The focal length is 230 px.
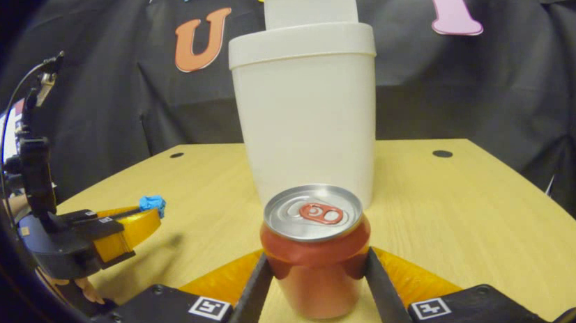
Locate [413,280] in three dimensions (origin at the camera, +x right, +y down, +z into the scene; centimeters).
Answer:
(6.1, 7.2, 8.6)

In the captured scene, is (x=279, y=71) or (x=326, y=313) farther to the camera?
(x=279, y=71)

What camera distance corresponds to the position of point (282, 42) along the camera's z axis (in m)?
0.241

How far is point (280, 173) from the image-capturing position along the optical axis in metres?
0.330

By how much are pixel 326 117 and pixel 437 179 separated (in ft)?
0.883

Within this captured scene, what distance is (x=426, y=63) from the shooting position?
0.484m

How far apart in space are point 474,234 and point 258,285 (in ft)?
0.882

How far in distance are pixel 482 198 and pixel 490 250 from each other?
13.7 cm

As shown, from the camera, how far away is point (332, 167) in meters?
0.305

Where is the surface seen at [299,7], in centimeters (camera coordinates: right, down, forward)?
(0.8, -36.4, 36.0)

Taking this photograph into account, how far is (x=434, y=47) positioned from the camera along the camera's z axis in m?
0.449

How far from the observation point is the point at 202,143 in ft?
3.041

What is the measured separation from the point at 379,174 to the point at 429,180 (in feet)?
0.347

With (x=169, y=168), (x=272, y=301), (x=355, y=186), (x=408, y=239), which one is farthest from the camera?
(x=169, y=168)

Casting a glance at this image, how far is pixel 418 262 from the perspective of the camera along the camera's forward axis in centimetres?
19.0

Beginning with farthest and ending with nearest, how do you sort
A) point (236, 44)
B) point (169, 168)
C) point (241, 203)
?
point (169, 168)
point (241, 203)
point (236, 44)

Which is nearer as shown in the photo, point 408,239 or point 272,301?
point 272,301

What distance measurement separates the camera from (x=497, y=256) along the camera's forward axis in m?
0.144

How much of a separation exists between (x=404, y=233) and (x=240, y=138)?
70.6 centimetres

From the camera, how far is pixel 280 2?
36.1 centimetres

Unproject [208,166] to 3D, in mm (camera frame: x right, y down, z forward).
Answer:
(-231, 16, 619)

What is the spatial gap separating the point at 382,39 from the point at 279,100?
1.578 feet

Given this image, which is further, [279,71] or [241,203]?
[241,203]
